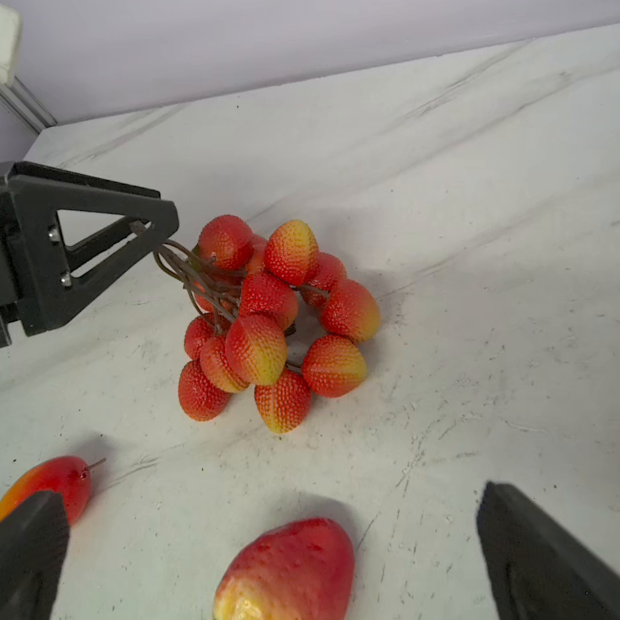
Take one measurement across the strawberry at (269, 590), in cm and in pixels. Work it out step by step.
Physical span ≈ 6.7 cm
Endpoints: (216, 590), (350, 590)
Apparent span = 350 - 216 = 134 px
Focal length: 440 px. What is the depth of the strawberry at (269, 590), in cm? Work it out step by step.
Depth = focal length * physical span / apparent span = 440 * 6.7 / 134 = 22.0 cm
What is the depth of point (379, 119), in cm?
41.1
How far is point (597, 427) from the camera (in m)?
0.228
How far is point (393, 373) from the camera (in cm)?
28.7
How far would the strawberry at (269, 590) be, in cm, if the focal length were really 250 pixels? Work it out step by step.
Depth = focal length * physical span / apparent span = 250 * 6.7 / 134 = 12.5 cm
